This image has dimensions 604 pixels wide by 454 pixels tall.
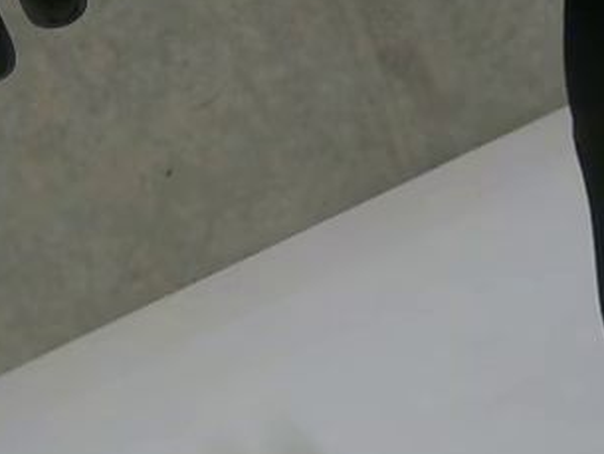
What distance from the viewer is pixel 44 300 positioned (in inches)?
26.95

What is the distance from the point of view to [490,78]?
2.482 ft

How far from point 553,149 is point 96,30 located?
395 millimetres

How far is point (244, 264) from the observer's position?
0.70 m

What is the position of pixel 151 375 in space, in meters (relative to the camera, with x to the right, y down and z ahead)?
(-0.106, 0.105, 0.540)

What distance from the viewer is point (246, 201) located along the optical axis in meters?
0.71

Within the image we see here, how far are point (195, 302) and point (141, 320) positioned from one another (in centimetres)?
5.2

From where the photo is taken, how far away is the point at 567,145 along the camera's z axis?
64.6 cm

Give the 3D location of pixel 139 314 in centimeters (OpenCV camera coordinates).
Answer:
(-14.4, 7.7, 68.3)

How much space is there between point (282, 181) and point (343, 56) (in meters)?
0.13

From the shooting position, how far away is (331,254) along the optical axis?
631 millimetres

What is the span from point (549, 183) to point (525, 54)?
9.10 inches

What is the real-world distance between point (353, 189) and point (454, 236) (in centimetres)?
19.8

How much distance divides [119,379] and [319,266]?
6.94 inches

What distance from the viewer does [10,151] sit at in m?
0.66

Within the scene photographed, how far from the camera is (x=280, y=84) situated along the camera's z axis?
0.71 meters

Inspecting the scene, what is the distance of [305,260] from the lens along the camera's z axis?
64.6 cm

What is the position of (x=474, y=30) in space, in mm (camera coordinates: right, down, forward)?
(162, -185, 746)
